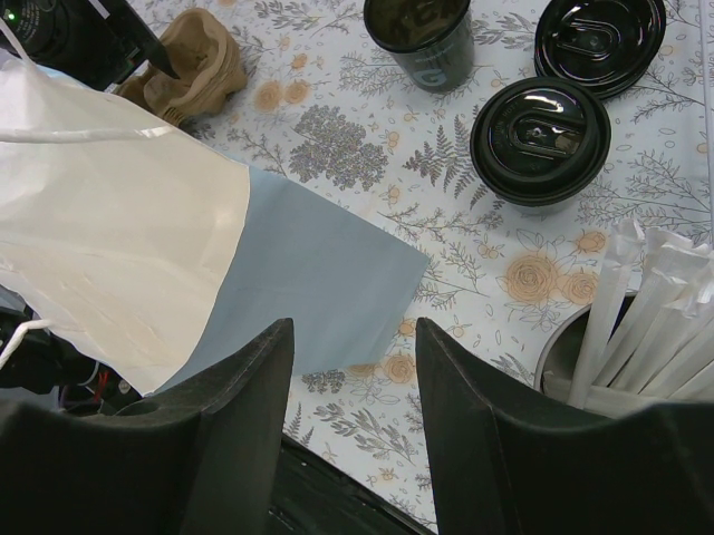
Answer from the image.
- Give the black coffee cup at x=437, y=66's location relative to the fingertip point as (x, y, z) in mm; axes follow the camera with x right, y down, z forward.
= (70, -196, 225)
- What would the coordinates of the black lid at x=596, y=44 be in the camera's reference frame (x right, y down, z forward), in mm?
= (189, -181, 342)
